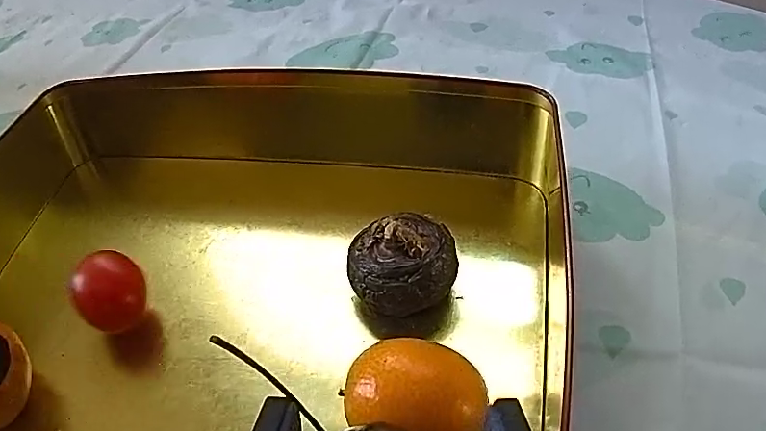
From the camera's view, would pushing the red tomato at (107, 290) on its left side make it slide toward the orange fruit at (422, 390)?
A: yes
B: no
A
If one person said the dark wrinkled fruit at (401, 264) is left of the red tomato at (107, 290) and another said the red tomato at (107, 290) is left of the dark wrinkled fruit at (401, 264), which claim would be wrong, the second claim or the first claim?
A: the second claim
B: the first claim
B
